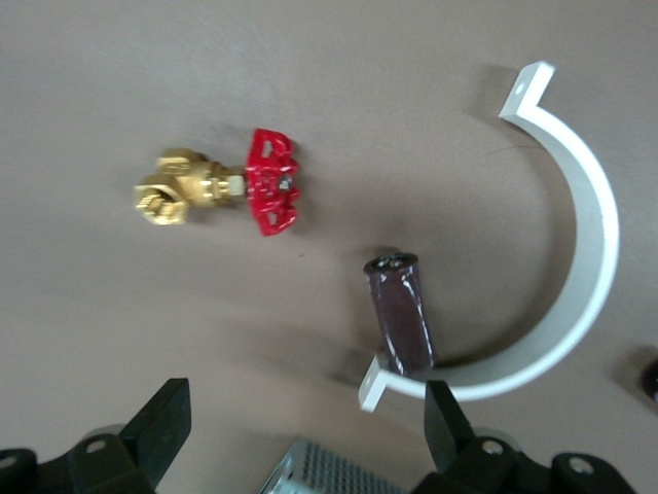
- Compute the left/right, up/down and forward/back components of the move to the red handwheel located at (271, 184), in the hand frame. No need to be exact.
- 2 cm left; 9 cm up; 2 cm forward.
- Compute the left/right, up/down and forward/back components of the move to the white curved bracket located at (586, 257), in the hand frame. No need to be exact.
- 15 cm right; 5 cm up; 6 cm forward.
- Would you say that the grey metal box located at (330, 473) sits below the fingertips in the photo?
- Yes.
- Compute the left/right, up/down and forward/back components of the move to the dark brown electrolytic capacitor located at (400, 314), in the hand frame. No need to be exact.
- 5 cm right; 2 cm up; 5 cm forward.
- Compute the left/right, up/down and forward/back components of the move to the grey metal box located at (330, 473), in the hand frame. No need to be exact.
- 1 cm right; 8 cm down; 8 cm forward.
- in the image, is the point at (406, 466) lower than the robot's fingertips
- Yes.
